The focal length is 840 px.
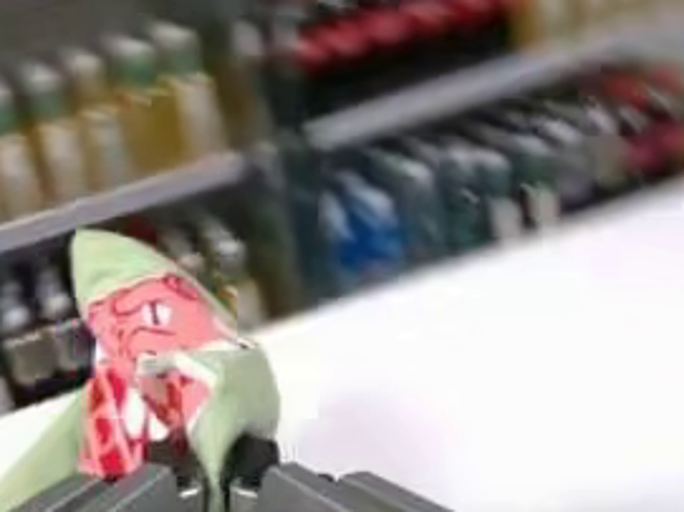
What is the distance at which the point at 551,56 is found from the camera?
57.46 inches

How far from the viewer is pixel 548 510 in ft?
1.36

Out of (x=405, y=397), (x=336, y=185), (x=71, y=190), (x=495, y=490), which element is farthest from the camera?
(x=336, y=185)

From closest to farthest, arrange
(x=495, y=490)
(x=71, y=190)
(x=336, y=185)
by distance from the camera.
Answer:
(x=495, y=490), (x=71, y=190), (x=336, y=185)

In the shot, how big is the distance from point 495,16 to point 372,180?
0.33 m

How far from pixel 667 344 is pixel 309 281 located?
2.712 ft

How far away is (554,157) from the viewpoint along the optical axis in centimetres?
151.9

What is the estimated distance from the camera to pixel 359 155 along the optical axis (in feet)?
5.20

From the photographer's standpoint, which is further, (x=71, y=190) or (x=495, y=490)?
(x=71, y=190)

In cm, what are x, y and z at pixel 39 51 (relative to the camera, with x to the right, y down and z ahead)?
(-52.4, -35.8, 137.9)

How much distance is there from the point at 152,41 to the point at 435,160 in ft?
1.75

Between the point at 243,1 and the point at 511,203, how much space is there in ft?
2.01

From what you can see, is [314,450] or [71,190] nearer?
[314,450]

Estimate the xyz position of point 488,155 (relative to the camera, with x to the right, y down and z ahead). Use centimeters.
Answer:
(23.8, -17.2, 150.2)

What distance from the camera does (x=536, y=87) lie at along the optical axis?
172.2 centimetres

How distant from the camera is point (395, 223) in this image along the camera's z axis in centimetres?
142.0

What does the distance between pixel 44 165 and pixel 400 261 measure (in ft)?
2.00

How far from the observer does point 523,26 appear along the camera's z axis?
147.8 centimetres

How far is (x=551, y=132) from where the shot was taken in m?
1.56

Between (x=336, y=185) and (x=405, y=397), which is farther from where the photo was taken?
(x=336, y=185)

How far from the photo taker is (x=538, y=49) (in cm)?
148.0

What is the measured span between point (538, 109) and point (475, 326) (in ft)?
3.83

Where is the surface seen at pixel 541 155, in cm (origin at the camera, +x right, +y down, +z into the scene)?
(32.5, -17.1, 151.1)
